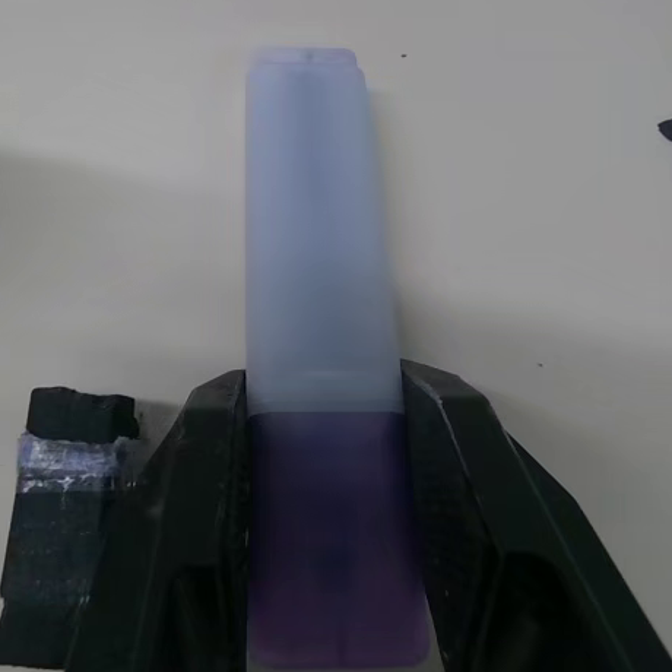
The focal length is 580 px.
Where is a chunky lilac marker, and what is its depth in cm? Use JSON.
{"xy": [336, 599], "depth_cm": 7.8}
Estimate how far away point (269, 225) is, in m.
0.096
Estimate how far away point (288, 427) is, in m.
0.085
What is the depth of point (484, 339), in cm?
10.9
